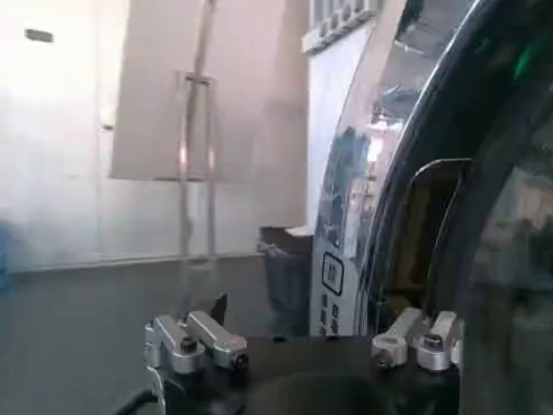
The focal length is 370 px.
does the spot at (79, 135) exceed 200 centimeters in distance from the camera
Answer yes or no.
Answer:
Yes.
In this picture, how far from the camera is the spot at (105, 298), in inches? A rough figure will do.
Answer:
81 inches.
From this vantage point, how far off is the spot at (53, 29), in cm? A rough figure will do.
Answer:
251 centimeters.
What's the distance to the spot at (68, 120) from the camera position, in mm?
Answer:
2612 millimeters.
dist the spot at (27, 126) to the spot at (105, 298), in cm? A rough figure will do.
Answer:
136 centimeters.
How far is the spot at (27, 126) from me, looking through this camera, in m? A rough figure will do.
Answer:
2.50 meters.
